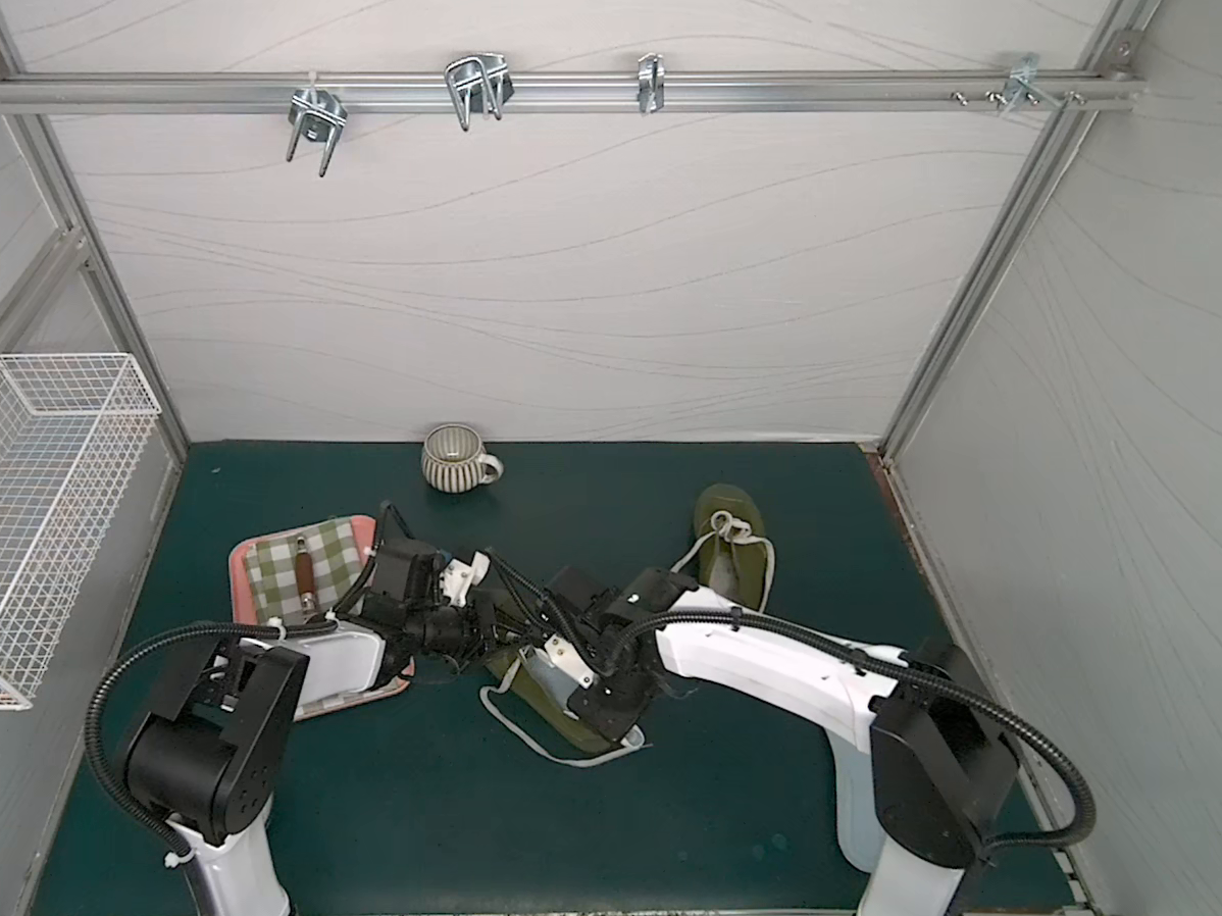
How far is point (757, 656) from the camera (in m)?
0.552
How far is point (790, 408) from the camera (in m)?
1.204
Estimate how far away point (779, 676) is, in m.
0.530
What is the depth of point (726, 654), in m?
0.566
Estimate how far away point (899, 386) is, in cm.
118.0
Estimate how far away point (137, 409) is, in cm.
78.1
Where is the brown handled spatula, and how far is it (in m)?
(303, 565), 1.062 m
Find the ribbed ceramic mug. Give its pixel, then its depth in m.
(454, 458), 1.134 m
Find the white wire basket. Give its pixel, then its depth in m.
(28, 462), 0.775 m
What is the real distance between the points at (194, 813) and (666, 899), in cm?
53.5
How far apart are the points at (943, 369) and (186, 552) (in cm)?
115.8
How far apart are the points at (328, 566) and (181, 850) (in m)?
0.574
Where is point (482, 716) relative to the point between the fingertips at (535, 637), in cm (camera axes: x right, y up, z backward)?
-6.4, -10.4, -2.7
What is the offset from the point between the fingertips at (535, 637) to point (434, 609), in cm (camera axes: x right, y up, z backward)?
-11.6, 4.2, 6.8
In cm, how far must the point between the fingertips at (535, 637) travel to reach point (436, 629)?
14.1
